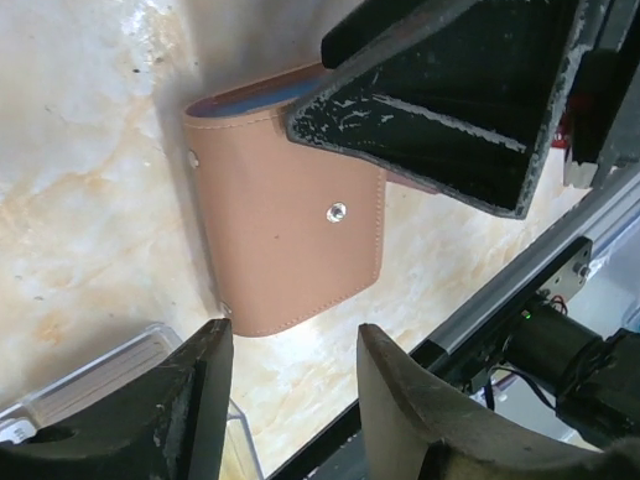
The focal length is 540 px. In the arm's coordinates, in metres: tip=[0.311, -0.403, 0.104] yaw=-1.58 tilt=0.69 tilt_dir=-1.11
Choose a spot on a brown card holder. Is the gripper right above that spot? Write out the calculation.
Brown card holder: at (291, 197)
Going straight down, the gripper lands at: (159, 221)
Error right in the image ~ 0.044 m
Error up in the image ~ 0.007 m
Image right, in the arm's axes = (cos(yaw), sin(yaw)) = (cos(-1.58), sin(-1.58)) = (-0.009, -1.000)
Image up, in the arm's axes = (-sin(yaw), cos(yaw)) = (1.000, -0.009)
Move = error right * image right + error up * image up = 0.044 * (-0.009, -1.000) + 0.007 * (1.000, -0.009) = (0.007, -0.044) m
Target = tip + move = (0.311, -0.403) + (0.007, -0.044) = (0.318, -0.447) m
Distance to move = sqrt(0.007**2 + (-0.044)**2) = 0.045 m
Lined up (within 0.02 m)? 0.045 >= 0.02, so no
